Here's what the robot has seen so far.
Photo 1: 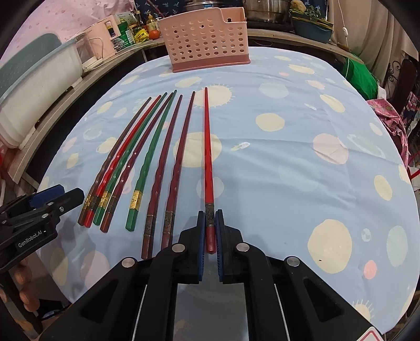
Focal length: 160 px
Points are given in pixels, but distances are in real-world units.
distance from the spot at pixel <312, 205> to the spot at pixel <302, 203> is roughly 0.010m
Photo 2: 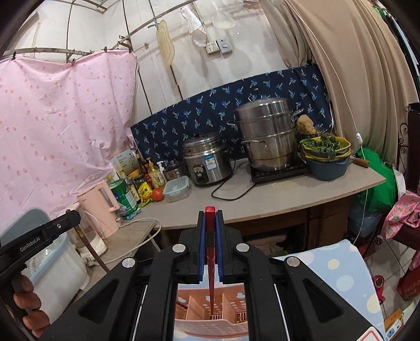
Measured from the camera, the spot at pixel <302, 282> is 0.048m away.
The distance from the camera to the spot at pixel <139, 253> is 0.668m.
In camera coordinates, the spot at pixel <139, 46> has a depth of 0.945m.
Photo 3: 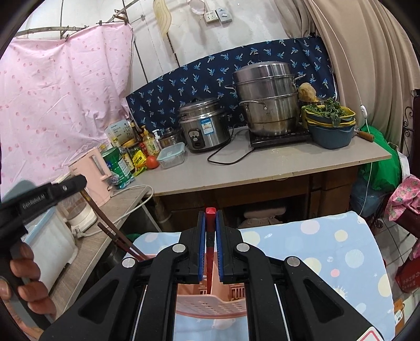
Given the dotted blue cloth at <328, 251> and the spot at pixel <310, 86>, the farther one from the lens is the spot at pixel <310, 86>.
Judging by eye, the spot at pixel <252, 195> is 0.677m from the camera.
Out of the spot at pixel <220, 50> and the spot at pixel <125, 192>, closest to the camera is the spot at pixel <125, 192>.
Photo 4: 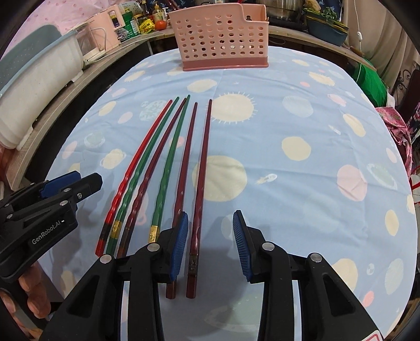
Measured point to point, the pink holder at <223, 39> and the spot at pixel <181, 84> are 0.125m apart.
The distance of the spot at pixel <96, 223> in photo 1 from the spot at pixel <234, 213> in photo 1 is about 0.146m.
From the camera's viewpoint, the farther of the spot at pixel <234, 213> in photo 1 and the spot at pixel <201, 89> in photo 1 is the spot at pixel <201, 89> in photo 1.
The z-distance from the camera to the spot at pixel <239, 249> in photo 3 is 0.072m.
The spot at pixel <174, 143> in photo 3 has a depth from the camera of 0.932m.
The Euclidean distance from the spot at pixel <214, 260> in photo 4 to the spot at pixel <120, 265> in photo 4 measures 0.077m.
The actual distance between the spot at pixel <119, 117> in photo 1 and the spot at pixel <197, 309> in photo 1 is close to 0.304m.
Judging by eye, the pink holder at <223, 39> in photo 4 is 0.226m from the camera.
